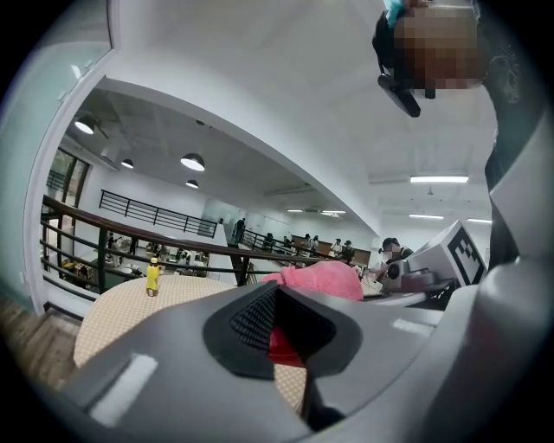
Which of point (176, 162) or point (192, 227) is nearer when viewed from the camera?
point (176, 162)

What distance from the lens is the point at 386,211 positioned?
5893mm

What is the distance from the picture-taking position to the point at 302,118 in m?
2.050

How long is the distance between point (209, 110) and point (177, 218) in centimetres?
715.1

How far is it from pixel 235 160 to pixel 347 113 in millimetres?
4743

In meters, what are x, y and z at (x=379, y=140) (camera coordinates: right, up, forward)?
(2.792, 2.142, 2.661)

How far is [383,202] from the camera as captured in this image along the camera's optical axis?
5.513 meters

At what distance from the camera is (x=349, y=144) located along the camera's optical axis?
3.236 metres

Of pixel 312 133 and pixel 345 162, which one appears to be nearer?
pixel 312 133

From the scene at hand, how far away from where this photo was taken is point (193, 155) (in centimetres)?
243.1

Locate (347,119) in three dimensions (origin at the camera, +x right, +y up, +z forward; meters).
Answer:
(1.736, 2.441, 2.492)

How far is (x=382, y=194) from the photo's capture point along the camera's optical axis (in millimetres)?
4834

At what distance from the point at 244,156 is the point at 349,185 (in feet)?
13.543

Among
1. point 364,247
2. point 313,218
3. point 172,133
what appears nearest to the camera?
point 172,133

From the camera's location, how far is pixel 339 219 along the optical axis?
7358 mm

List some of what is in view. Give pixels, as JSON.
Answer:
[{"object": "yellow bottle", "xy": [153, 278]}]

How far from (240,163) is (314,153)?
4.433 m

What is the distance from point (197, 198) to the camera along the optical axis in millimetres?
6901
